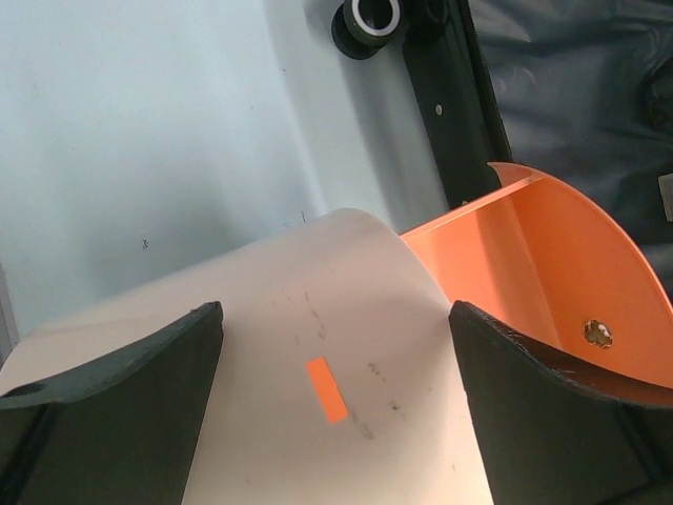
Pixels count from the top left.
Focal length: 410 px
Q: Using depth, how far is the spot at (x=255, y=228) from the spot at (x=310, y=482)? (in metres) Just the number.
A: 0.270
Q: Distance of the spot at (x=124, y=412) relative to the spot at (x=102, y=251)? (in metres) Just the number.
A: 0.296
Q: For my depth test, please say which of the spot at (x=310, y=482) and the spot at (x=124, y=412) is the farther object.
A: spot at (x=310, y=482)
